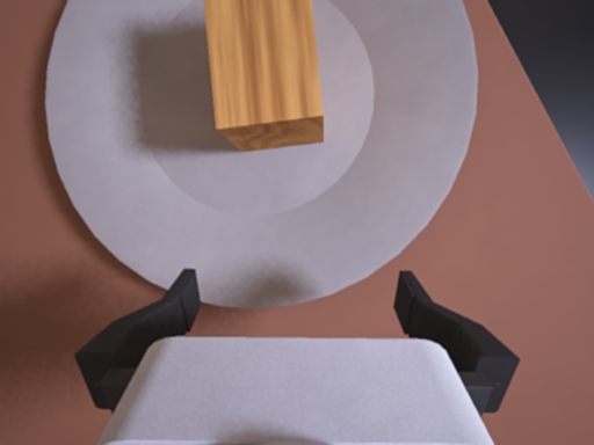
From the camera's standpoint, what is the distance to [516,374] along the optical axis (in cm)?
18.7

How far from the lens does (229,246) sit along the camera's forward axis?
0.193 m

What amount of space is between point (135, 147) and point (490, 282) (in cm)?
23.4

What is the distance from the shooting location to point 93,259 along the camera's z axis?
21.1 centimetres

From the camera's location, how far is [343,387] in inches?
2.81

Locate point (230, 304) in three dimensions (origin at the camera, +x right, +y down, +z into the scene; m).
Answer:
(-0.039, 0.048, 0.186)

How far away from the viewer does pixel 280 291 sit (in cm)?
18.5

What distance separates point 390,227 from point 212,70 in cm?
12.3

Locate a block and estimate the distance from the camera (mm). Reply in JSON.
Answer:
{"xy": [265, 72], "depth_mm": 149}

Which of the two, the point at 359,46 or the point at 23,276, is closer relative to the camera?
the point at 359,46

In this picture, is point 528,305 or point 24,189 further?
point 24,189

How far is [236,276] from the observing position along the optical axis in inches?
7.44

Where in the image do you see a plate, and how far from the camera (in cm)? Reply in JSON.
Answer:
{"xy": [270, 199], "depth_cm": 19.7}

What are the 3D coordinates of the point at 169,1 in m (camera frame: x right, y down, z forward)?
(-0.080, -0.140, 0.201)

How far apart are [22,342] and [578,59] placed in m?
1.452

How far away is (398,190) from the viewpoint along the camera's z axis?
182 millimetres

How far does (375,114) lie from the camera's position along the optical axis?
0.628 ft

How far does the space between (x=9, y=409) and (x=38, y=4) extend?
10.87 inches
